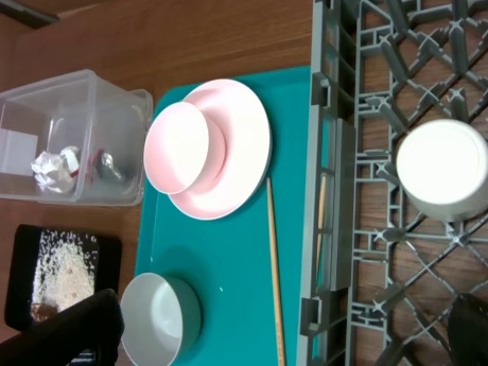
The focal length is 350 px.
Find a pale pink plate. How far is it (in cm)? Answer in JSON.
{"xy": [228, 104], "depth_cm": 45.7}
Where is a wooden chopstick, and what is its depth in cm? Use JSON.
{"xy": [271, 207], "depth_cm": 41.1}
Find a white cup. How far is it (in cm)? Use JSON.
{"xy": [448, 164], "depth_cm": 21.8}
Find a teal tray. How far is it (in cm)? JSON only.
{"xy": [209, 253], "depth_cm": 45.4}
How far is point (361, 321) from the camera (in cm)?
33.4
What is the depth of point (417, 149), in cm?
22.8
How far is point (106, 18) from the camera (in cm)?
65.5
